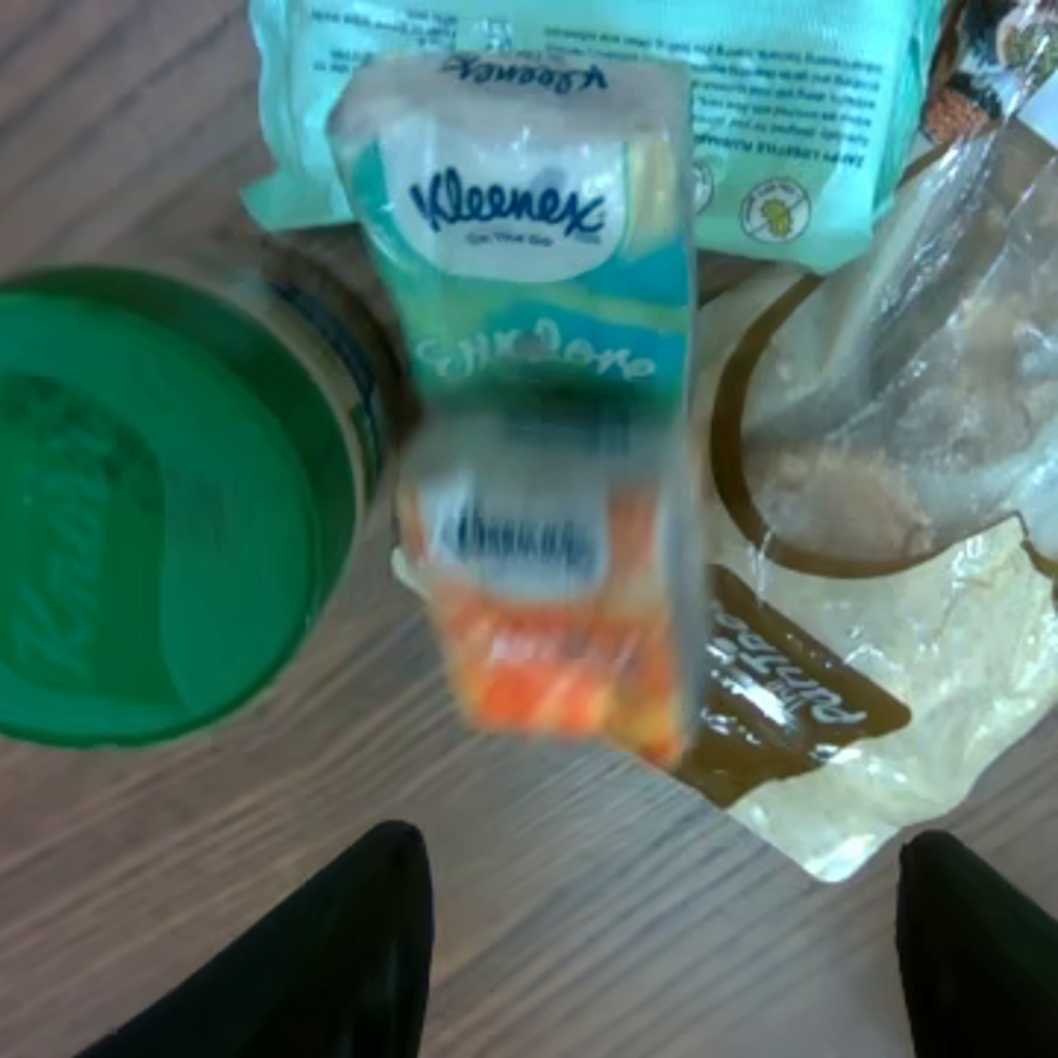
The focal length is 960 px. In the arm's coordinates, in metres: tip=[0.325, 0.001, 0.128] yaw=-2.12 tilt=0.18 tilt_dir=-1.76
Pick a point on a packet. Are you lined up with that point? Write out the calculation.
Packet: pixel (809, 72)
Spot straight below the gripper: (614, 631)
Offset right in the picture: about 0.039 m
Offset up in the picture: about 0.080 m
Picture right, in the arm's axes = (cos(yaw), sin(yaw)) = (cos(-2.12), sin(-2.12)) = (-0.522, -0.853)
Picture up, in the arm's axes = (-sin(yaw), cos(yaw)) = (0.853, -0.522)
Move = offset right * picture right + offset up * picture up = 0.039 * (-0.522, -0.853) + 0.080 * (0.853, -0.522) = (0.048, -0.075) m
New position = tip + move = (0.325, 0.001) + (0.048, -0.075) = (0.373, -0.074) m
Length of the move = sqrt(0.048^2 + (-0.075)^2) = 0.089 m
Lined up (within 0.02 m)? 0.089 >= 0.02, so no
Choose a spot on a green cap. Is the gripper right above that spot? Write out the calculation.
Green cap: pixel (77, 489)
Spot straight below the gripper: (614, 631)
Offset right in the picture: about -0.070 m
Offset up in the picture: about 0.026 m
Picture right, in the arm's axes = (cos(yaw), sin(yaw)) = (cos(-2.12), sin(-2.12)) = (-0.522, -0.853)
Picture up, in the arm's axes = (-sin(yaw), cos(yaw)) = (0.853, -0.522)
Move = offset right * picture right + offset up * picture up = -0.070 * (-0.522, -0.853) + 0.026 * (0.853, -0.522) = (0.059, 0.046) m
New position = tip + move = (0.325, 0.001) + (0.059, 0.046) = (0.384, 0.047) m
Length of the move = sqrt(0.059^2 + 0.046^2) = 0.075 m
Lined up (within 0.02 m)? 0.075 >= 0.02, so no
